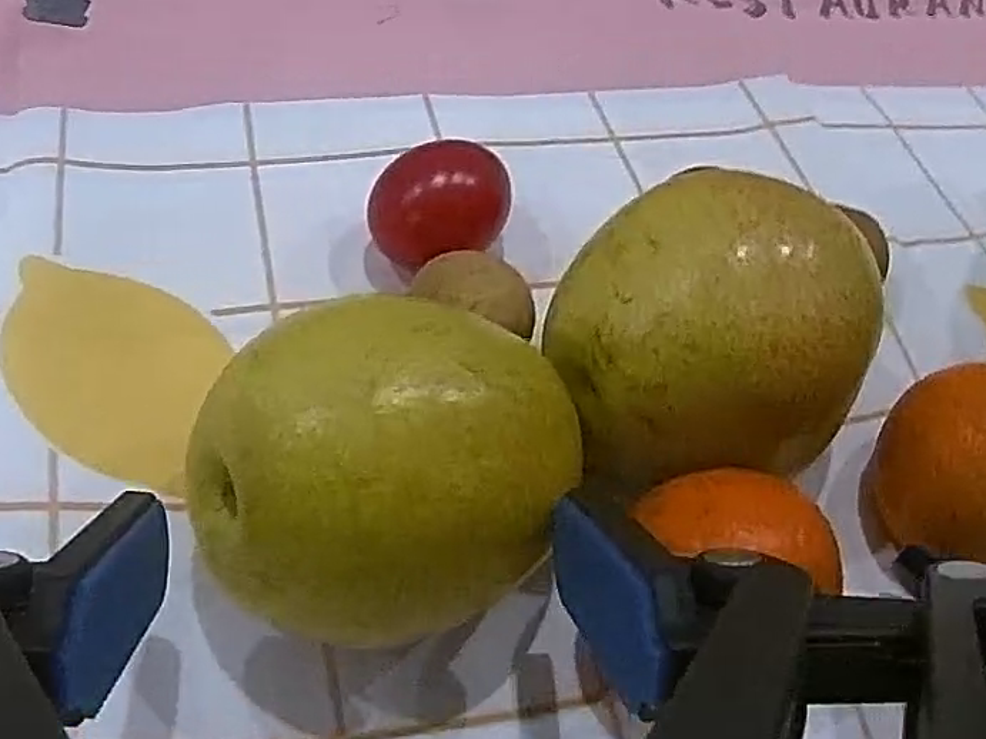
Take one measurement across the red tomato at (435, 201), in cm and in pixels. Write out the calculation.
Real size: about 3.3 cm
Edges: (368, 222), (509, 180)
Apparent size = sqrt((509 - 368)^2 + (222 - 180)^2) = 147 px
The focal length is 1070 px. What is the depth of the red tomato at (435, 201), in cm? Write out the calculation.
Distance from the camera = focal length * real size / apparent size = 1070 * 3.3 / 147 = 24.0 cm
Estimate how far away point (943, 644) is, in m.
0.077
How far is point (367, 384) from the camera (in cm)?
15.8
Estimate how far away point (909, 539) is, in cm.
19.0
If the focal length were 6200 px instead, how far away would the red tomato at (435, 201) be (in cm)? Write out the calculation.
Distance from the camera = focal length * real size / apparent size = 6200 * 3.3 / 147 = 139.2 cm
